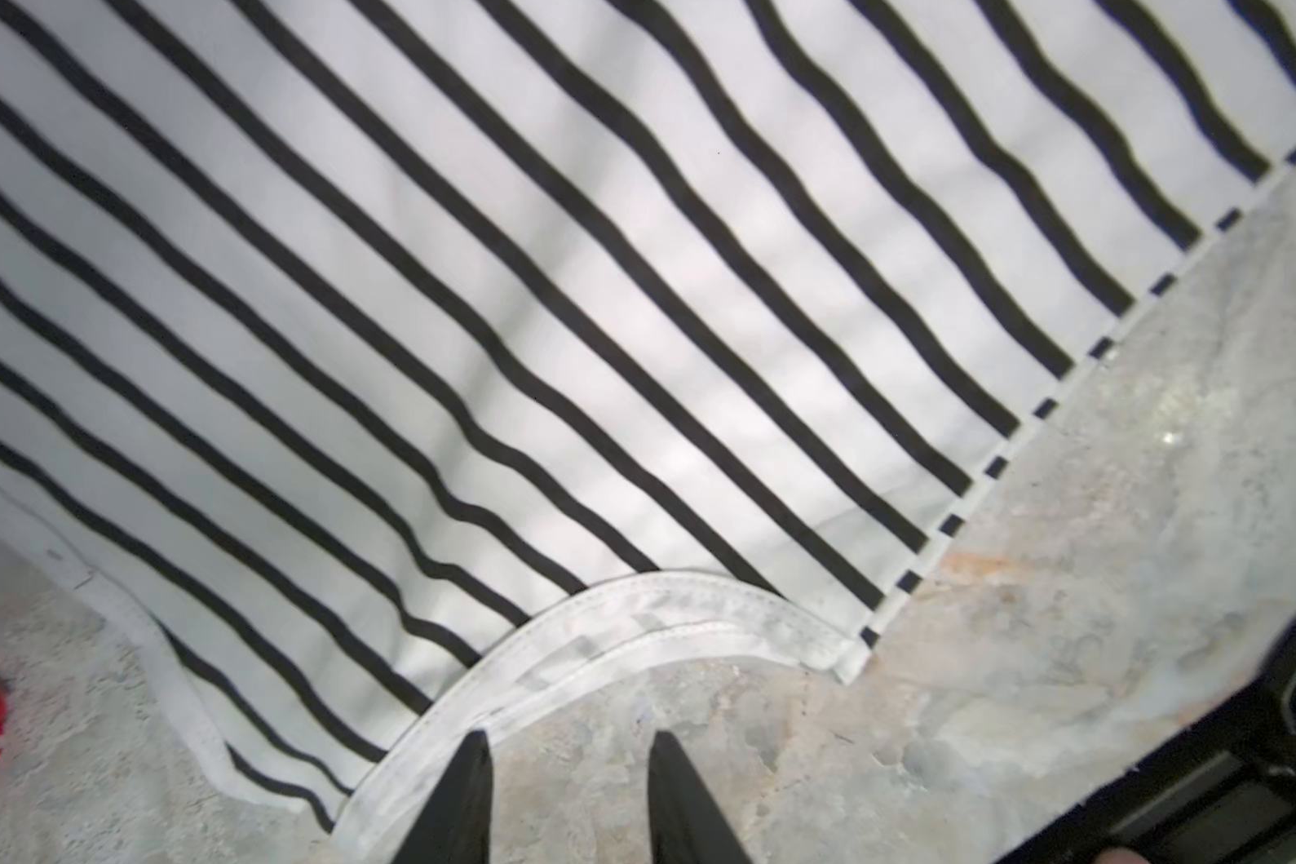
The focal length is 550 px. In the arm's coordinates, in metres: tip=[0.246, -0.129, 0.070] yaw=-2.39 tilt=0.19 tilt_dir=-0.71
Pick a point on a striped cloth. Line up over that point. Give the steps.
Striped cloth: pixel (391, 291)
Where the gripper would land: (567, 561)
Error right in the image ≈ -0.044 m
Error up in the image ≈ 0.071 m
Image right, in the arm's axes = (cos(yaw), sin(yaw)) = (cos(-2.39), sin(-2.39)) = (-0.731, -0.683)
Image up, in the arm's axes = (-sin(yaw), cos(yaw)) = (0.683, -0.731)
Move = error right × image right + error up × image up = -0.044 × (-0.731, -0.683) + 0.071 × (0.683, -0.731) = (0.081, -0.022) m
New position = tip + move = (0.246, -0.129) + (0.081, -0.022) = (0.327, -0.151) m
Distance to move = √(0.081² + (-0.022)²) = 0.084 m
Already lined up (within 0.02 m)? 0.084 ≥ 0.02, so no
